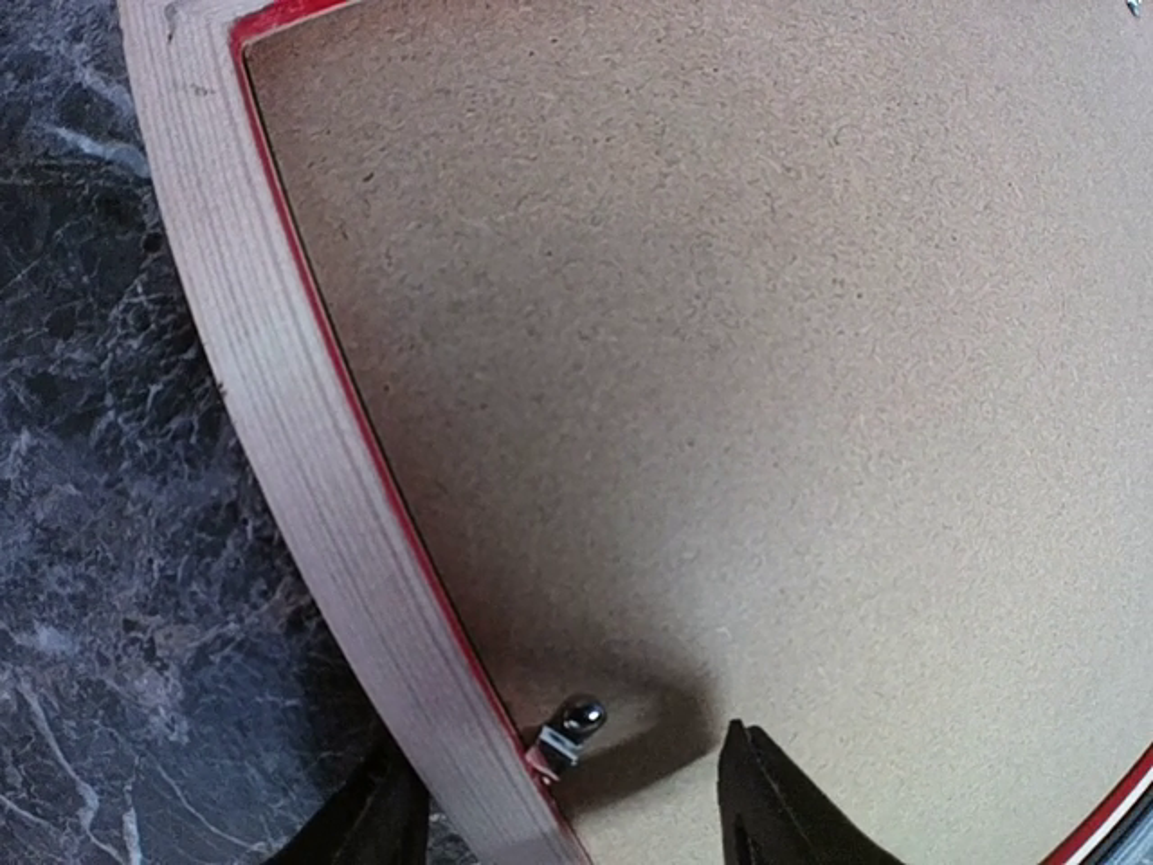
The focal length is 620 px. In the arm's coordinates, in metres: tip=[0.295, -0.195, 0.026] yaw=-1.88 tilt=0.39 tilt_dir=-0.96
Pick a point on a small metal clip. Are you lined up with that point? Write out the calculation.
Small metal clip: pixel (562, 737)
Where the gripper would land: (558, 723)
Error right in the picture ≈ 0.001 m
Error up in the picture ≈ -0.003 m
Picture right, in the arm's axes = (cos(yaw), sin(yaw)) = (cos(-1.88), sin(-1.88)) = (-0.304, -0.953)
Picture up, in the arm's axes = (-sin(yaw), cos(yaw)) = (0.953, -0.304)
Move = error right * picture right + error up * picture up = 0.001 * (-0.304, -0.953) + (-0.003) * (0.953, -0.304) = (-0.003, 0.000) m
New position = tip + move = (0.295, -0.195) + (-0.003, 0.000) = (0.292, -0.195) m
Length of the move = sqrt((-0.003)^2 + 0.000^2) = 0.003 m
Lined up (within 0.02 m)? 0.003 < 0.02, so yes
